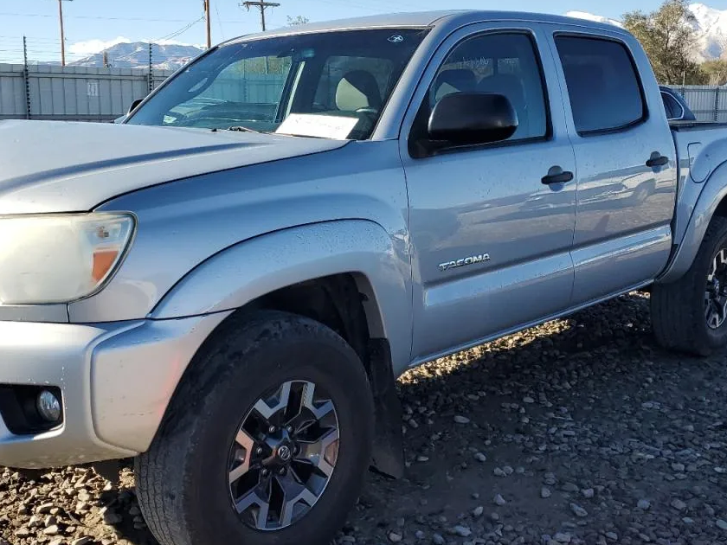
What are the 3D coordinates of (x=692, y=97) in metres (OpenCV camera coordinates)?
(13.62, -7.28, 37.55)

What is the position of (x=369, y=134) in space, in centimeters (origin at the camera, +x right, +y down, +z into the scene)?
(2, -52, 334)

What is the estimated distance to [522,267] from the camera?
391cm

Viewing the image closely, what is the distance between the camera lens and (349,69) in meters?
3.74

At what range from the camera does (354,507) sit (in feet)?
10.8

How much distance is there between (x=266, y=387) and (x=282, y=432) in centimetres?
21

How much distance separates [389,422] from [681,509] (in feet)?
4.02

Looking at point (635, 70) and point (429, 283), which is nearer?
point (429, 283)

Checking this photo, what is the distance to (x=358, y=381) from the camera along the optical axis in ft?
9.92

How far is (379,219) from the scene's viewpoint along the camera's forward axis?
10.3 feet

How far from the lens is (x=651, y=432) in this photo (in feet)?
14.5

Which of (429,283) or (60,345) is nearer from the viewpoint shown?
(60,345)

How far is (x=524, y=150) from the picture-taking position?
153 inches

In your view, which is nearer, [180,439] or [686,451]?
[180,439]

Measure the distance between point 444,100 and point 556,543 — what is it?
1.69 m

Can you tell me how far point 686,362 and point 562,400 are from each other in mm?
1189

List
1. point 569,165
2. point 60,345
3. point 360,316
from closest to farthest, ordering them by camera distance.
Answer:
point 60,345 < point 360,316 < point 569,165

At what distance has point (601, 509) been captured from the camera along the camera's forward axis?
3558 mm

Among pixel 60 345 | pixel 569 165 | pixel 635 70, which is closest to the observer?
pixel 60 345

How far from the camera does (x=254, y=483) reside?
2.84 meters

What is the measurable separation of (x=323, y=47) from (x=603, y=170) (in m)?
1.50

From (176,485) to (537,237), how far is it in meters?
2.08

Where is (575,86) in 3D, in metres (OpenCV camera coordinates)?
(1.04, -0.92, 4.40)
